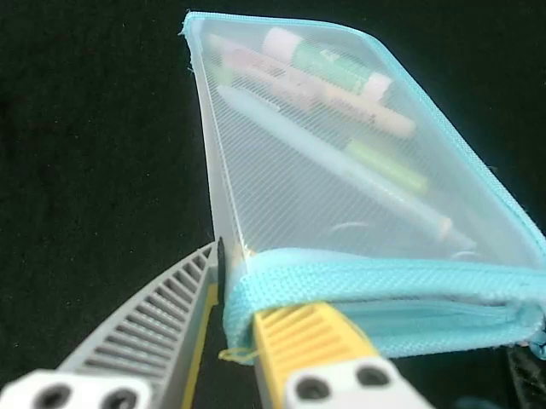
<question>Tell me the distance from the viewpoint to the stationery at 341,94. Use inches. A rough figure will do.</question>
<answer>Roughly 10in.</answer>
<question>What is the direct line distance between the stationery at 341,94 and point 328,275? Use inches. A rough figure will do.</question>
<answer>It comes to 7in.</answer>
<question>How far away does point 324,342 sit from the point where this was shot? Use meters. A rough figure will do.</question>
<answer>Close to 0.09m.</answer>
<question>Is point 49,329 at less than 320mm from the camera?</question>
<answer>Yes</answer>
